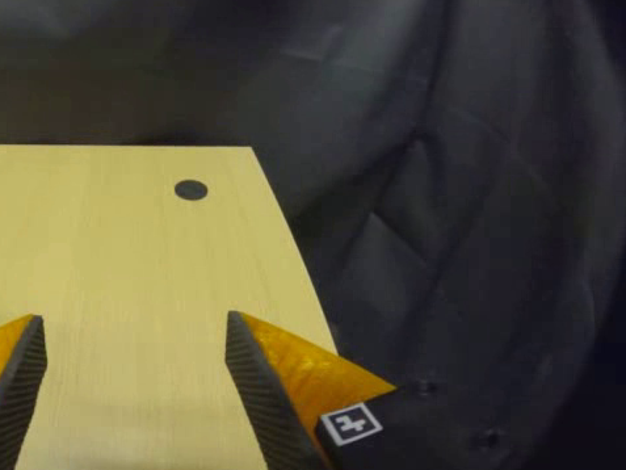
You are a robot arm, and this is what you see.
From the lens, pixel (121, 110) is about 0.714 m away.
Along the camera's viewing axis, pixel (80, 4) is 0.545 m out.
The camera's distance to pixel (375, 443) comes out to 0.086 m.
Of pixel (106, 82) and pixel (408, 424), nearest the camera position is pixel (408, 424).
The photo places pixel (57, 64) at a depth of 0.601 m.
